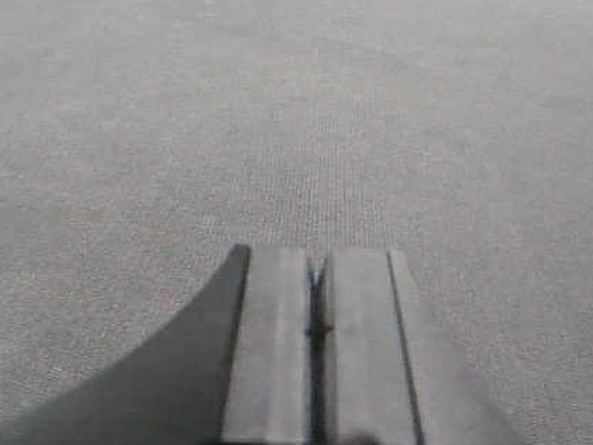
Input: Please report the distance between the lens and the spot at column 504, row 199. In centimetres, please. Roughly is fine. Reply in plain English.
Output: The depth is 40 cm.
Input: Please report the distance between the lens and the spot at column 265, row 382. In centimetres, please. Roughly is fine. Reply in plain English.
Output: The depth is 8 cm.
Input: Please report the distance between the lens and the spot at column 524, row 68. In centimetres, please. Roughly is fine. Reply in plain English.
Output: The depth is 58 cm.
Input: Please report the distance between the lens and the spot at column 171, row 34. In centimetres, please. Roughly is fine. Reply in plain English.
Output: The depth is 57 cm.
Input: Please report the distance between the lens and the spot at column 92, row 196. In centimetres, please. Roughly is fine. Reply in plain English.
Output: The depth is 36 cm.
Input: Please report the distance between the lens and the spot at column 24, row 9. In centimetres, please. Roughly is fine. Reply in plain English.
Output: The depth is 60 cm.
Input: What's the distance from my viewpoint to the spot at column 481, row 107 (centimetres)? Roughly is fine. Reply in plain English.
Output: 50 cm, roughly.
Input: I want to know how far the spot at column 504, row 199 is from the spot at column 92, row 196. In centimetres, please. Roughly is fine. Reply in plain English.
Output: Estimated: 23 cm.
